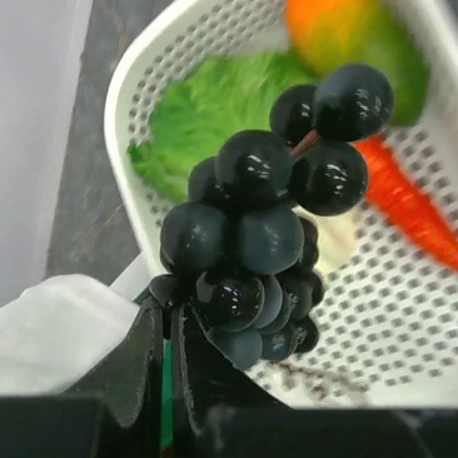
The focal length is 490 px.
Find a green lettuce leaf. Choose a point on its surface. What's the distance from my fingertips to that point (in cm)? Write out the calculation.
Where the fingertips would meet: at (169, 309), depth ≈ 14.9 cm
Green lettuce leaf: at (227, 95), depth ≈ 32.5 cm
Forward = object depth - fingertip depth = 32.5 - 14.9 = 17.6 cm
Right of the fingertips ≈ 3.6 cm
Down from the fingertips ≈ -12.0 cm
Distance = √(forward² + right² + down²) = √(17.6² + 3.6² + (-12.0)²) = 21.6 cm
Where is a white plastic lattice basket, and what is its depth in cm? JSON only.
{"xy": [416, 334], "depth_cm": 35.7}
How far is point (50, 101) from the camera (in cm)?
52.1
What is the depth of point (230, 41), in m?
0.388
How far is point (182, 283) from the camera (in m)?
0.146
